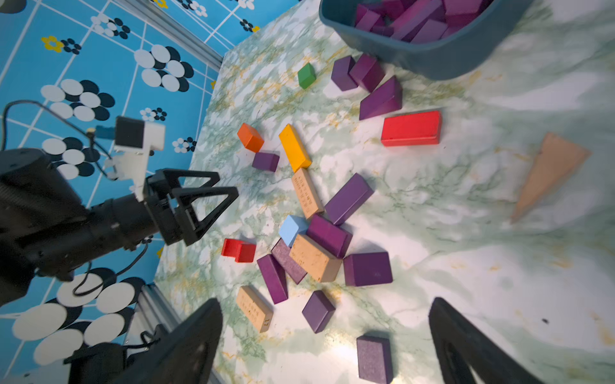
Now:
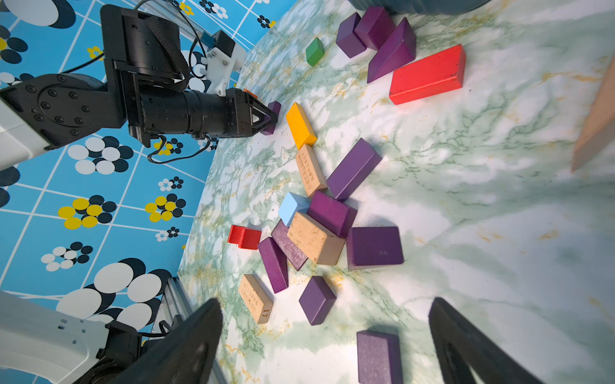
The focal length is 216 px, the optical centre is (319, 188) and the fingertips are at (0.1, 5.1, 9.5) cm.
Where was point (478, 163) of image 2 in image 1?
[450, 208]
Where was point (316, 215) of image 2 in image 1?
[316, 237]
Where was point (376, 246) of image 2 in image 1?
[372, 269]
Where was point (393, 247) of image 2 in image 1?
[385, 270]
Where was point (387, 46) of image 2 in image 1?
[378, 93]
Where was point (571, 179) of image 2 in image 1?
[510, 229]
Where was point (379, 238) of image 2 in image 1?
[373, 262]
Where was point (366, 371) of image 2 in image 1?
[365, 368]
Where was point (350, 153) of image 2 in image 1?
[346, 184]
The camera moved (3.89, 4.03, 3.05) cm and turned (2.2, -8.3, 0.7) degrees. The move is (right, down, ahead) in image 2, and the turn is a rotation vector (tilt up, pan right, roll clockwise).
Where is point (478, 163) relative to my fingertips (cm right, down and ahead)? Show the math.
Match in image 1: (450, 208)
Lens distortion: small
Without the rotation = (450, 208) rotated by (-2.2, 8.3, -0.7) degrees = (498, 217)
Disparity in y = 217 − 163 = 54 px
Pixels from centre = 217 − 188 = 29 px
Depth = (focal length × move down − pixels from centre × move ahead) / disparity = (216 × 4.03 − 29 × 3.05) / 54 = (870.48 − 88.45) / 54 = 782.03 / 54 = 14.5 cm
Right of the camera ≈ 10.7 cm
Down from the camera ≈ -1.5 cm
Offset = (right, down, depth) − fingertips = (10.7, -1.5, 14.5) − (0.1, 5.1, 9.5) = (10.6, -6.6, 5.0) cm
Would closing now pinch that exact spot? no
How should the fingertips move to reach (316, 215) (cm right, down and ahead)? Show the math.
Match in image 1: (316, 237)
Lens distortion: small
Without the rotation = (316, 237) rotated by (-2.2, 8.3, -0.7) degrees = (348, 246)
Disparity in x = 348 − 316 = 32 px
Pixels from centre = 348 − 319 = 29 px
Depth = (focal length × move right − pixels from centre × move ahead) / disparity = (216 × 3.89 − 29 × 3.05) / 32 = (840.24 − 88.45) / 32 = 751.79 / 32 = 23.5 cm
Right of the camera = (x − centre x) × depth / focal length = (316 − 319) × 23.5 / 216 = -0.3 cm
Down from the camera = (y − centre y) × depth / focal length = (215 − 188) × 23.5 / 216 = 2.9 cm
Offset = (right, down, depth) − fingertips = (-0.3, 2.9, 23.5) − (0.1, 5.1, 9.5) = (-0.4, -2.2, 14.0) cm
Would closing now pinch that exact spot? no
